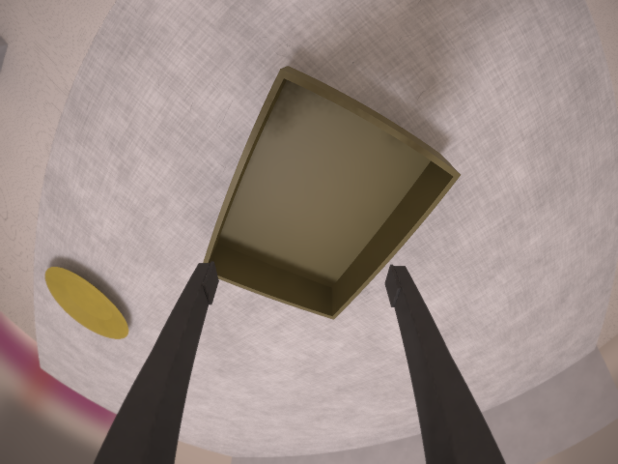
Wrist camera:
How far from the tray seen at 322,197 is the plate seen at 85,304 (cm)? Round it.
41 cm
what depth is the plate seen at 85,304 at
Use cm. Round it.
34 cm
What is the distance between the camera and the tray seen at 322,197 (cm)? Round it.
22 cm
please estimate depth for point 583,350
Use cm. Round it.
46 cm
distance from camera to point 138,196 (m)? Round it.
0.23 m
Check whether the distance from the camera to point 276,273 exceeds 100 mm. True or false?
true
